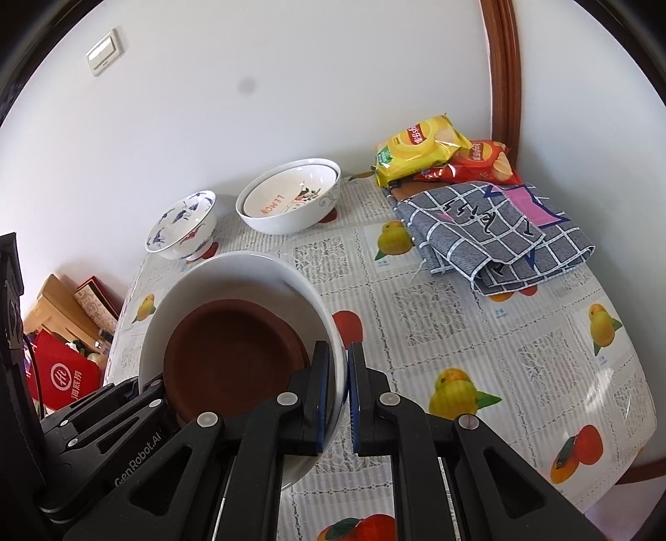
How far back from the lens is point (207, 88), in millimetres?

340 millimeters

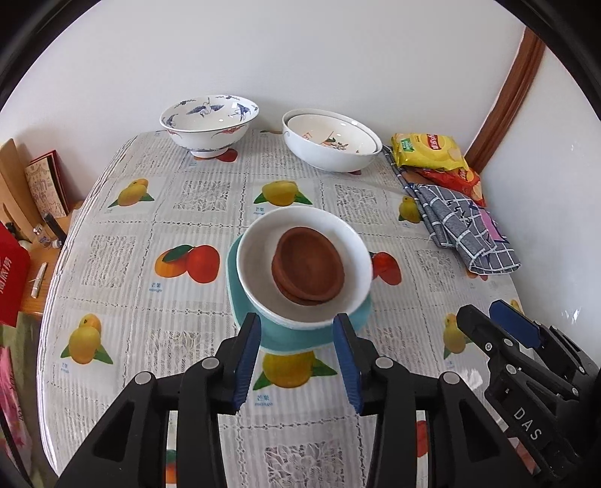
How far back from the lens is point (254, 159), in millimetres?

386 millimeters

